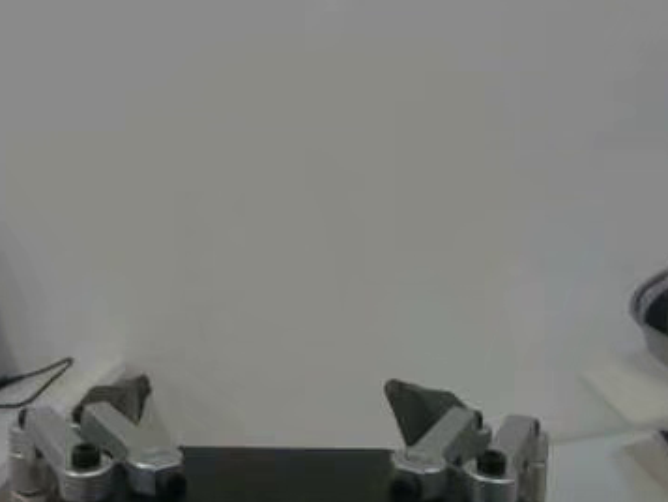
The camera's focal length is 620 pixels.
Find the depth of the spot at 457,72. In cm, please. 66.5 cm
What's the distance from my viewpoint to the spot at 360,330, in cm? 71.5 cm
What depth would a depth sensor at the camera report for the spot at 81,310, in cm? 73.9 cm
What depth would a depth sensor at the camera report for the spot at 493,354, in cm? 70.6 cm
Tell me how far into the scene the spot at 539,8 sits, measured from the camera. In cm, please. 65.0 cm
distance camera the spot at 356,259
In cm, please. 70.3 cm
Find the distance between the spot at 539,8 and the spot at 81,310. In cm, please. 61.9 cm
